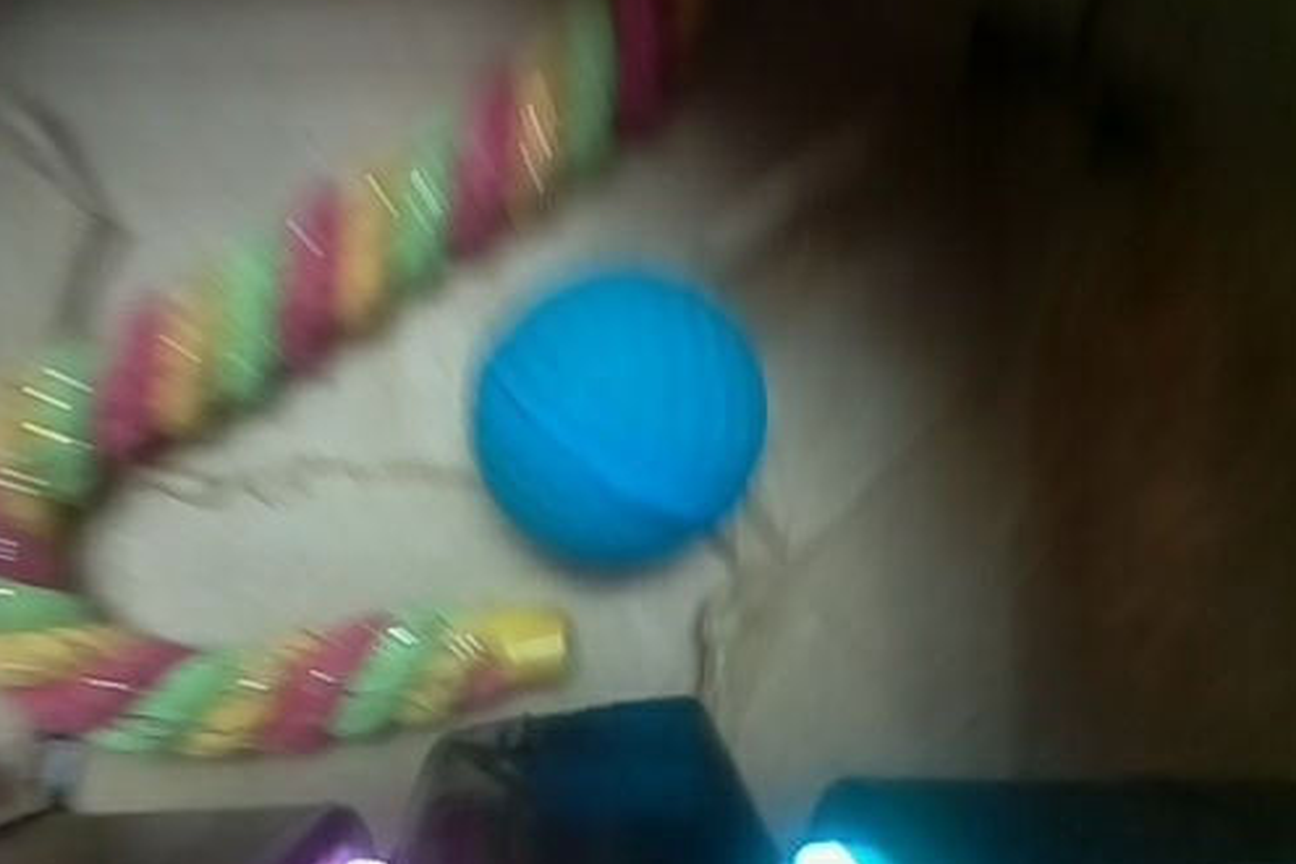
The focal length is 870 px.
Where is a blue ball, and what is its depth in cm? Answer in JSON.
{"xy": [619, 420], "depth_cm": 10.3}
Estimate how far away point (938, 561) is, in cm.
13.7
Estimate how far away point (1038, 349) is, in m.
0.131
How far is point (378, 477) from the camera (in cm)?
13.5
